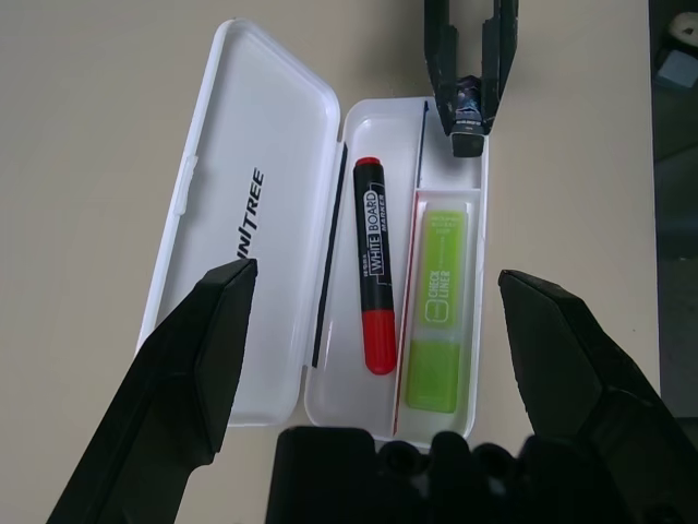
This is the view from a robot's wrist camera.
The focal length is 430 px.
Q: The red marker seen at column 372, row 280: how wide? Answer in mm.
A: roughly 17 mm
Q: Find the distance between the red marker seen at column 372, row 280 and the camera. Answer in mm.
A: roughly 234 mm
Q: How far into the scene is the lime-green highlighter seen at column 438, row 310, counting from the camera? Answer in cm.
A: roughly 22.3 cm
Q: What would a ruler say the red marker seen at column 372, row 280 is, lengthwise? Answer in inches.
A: roughly 4.9 in
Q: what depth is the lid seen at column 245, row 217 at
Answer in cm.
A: roughly 22.0 cm
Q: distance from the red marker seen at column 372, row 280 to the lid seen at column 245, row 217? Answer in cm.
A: roughly 7.4 cm
